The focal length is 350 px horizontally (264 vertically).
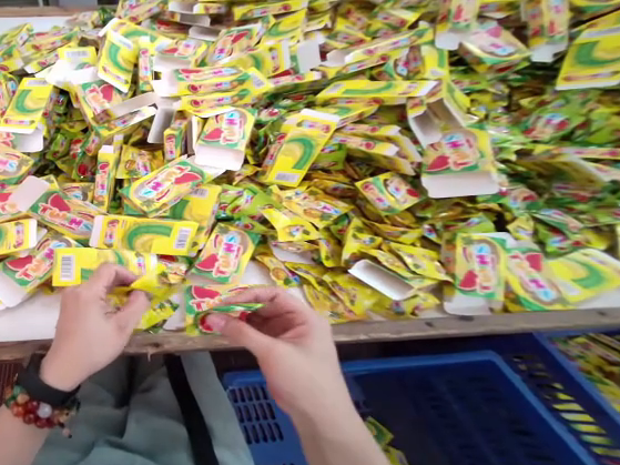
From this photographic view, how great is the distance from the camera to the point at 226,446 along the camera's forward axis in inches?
17.55

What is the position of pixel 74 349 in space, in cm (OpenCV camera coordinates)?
(-16.1, 12.3, 22.8)

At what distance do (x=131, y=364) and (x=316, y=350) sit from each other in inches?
14.69

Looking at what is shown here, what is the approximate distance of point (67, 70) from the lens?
369 mm

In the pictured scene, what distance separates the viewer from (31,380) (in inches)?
8.35

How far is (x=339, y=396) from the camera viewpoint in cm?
28.2

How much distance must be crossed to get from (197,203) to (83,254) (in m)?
0.156

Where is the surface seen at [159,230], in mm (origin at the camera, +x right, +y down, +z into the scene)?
(-151, -1, 375)

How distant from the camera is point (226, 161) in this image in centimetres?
41.5

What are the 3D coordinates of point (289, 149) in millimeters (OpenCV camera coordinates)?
(-19, -134, 470)

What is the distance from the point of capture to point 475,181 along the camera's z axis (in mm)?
518

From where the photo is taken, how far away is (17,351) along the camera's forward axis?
26.9 centimetres

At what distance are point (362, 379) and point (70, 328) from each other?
1.025m

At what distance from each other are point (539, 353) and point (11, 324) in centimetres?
94.3

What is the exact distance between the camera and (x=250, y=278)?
445mm

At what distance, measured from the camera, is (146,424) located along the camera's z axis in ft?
1.349

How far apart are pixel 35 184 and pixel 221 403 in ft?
1.494
